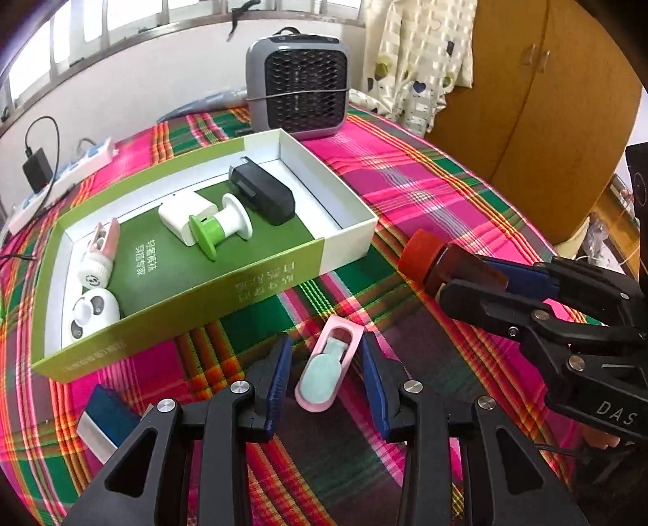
I want to know how far the green box is from the camera. Report lengths in centimeters.
10.6

The pink clip @ (316, 391) width? Report lengths in centimeters.
1.8

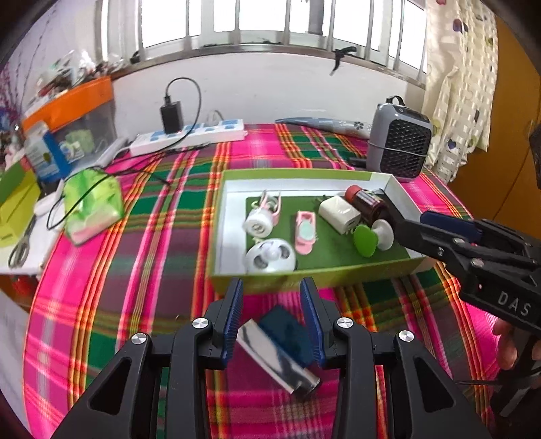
I want to know how far the green-rimmed box tray is from the camera. Report lengths in centimeters.
20.1

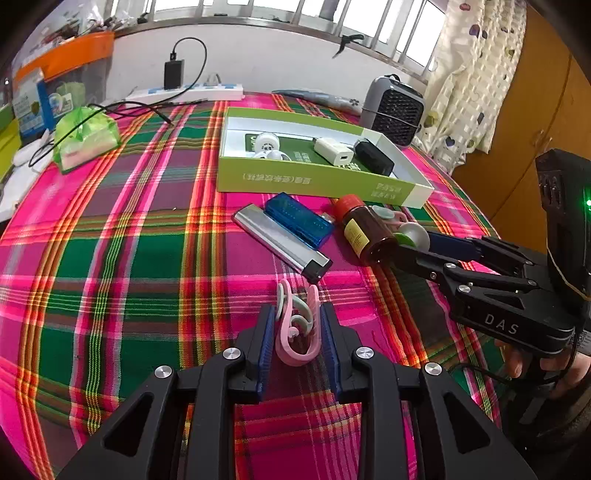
I want to know how far the black adapter @ (175, 74) is from the camera. Report lengths in centimeters.
30.4

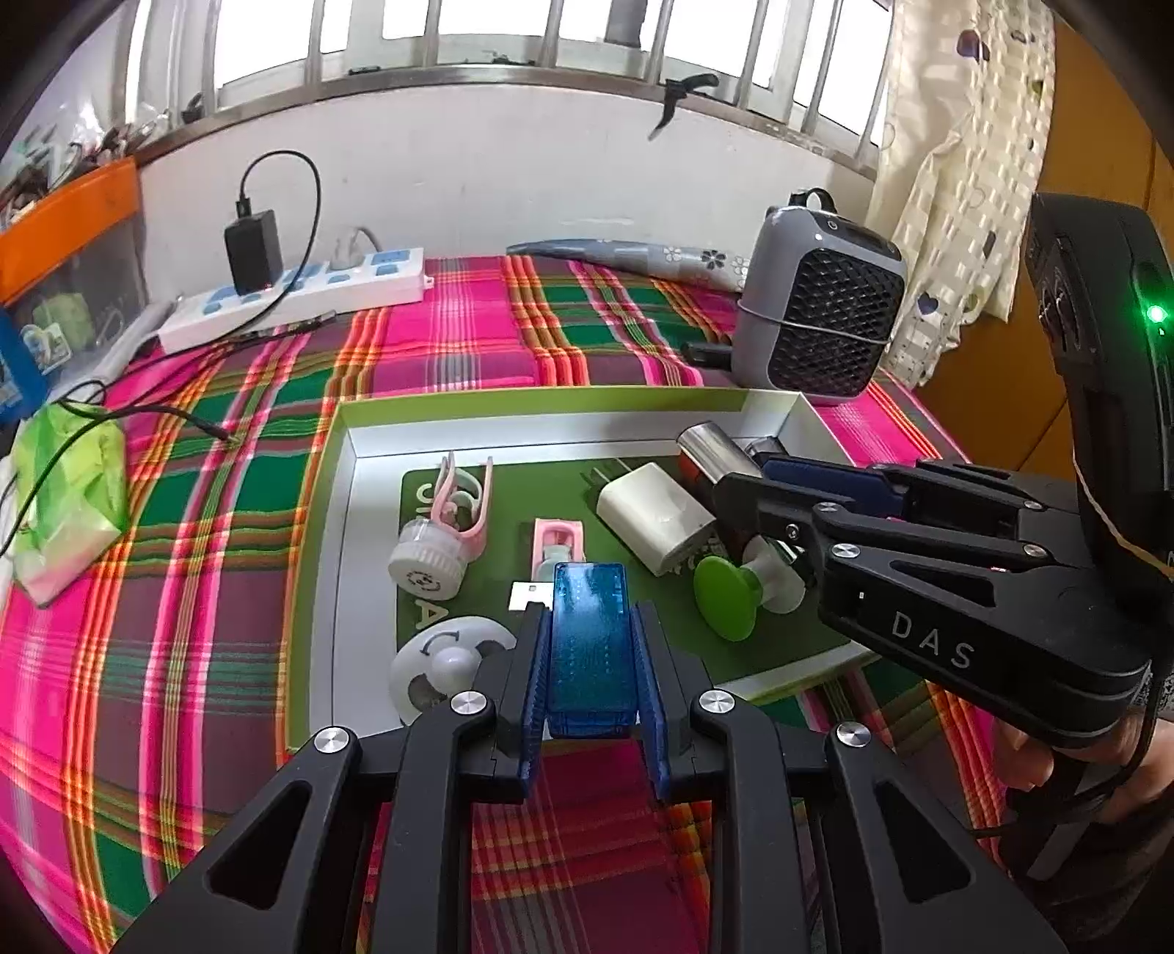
I want to know how far the white charger is from the camera. Report lengths in centimeters.
17.9

